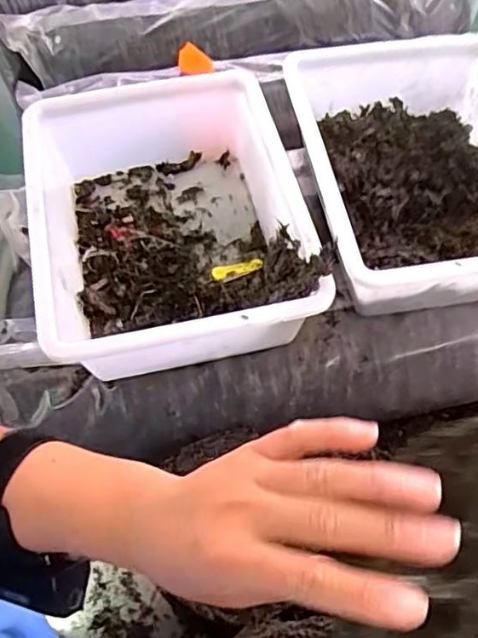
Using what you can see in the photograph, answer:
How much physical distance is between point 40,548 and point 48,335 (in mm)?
255

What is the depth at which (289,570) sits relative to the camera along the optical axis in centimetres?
24.3

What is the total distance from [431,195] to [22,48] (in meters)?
0.656

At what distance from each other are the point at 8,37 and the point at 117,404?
626 millimetres

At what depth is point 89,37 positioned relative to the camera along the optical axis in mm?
971

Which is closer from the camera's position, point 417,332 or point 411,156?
point 417,332

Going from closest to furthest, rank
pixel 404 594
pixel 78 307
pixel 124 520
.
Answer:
pixel 404 594 < pixel 124 520 < pixel 78 307

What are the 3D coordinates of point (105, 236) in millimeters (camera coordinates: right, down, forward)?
(-158, -97, 728)

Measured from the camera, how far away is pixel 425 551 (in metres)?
0.234

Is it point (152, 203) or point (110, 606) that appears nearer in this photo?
point (110, 606)

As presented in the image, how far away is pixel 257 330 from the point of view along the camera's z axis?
0.580 m

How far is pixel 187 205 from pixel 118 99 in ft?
0.475

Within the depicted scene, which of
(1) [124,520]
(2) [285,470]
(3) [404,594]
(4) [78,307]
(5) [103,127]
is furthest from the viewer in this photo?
(5) [103,127]

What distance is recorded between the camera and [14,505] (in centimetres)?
32.4

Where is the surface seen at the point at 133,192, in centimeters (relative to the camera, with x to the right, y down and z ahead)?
(-13.3, -16.0, 77.7)

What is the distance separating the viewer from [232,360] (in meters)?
0.671

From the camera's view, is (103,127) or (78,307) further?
(103,127)

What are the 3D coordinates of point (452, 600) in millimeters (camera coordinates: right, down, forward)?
(89, 118, 246)

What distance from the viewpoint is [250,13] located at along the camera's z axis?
3.276 feet

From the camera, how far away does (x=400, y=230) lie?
72.7 centimetres

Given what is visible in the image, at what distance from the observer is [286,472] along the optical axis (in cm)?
26.8

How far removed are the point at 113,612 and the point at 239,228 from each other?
471 mm

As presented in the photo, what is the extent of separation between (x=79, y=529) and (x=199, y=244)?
0.463m
